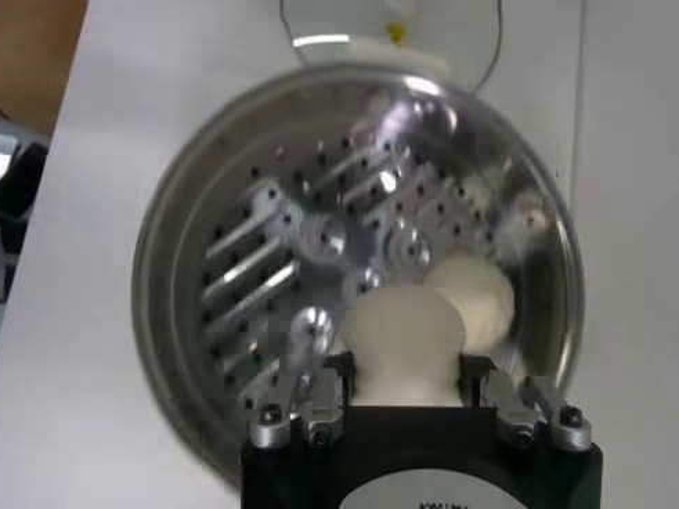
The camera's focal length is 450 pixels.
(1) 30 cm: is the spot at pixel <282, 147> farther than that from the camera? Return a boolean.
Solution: true
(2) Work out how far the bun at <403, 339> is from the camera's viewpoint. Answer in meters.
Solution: It's 0.219 m away.
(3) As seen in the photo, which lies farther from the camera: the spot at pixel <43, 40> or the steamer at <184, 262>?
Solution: The spot at pixel <43, 40>, I'd say.
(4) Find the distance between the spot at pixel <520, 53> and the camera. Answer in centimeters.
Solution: Roughly 58.3 cm from the viewpoint.
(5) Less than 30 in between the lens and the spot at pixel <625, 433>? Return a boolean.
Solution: true
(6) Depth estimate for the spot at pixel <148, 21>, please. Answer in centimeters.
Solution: That's 53.2 cm.
